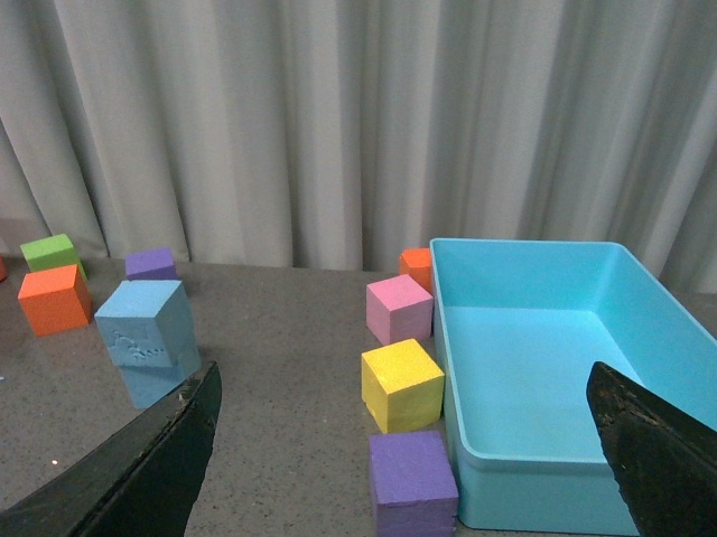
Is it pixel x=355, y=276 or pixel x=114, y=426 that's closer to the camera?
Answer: pixel x=114, y=426
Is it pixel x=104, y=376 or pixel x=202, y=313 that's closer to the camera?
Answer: pixel x=104, y=376
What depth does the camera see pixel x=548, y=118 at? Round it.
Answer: 59 cm
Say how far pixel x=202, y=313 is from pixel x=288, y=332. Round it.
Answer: 13 cm
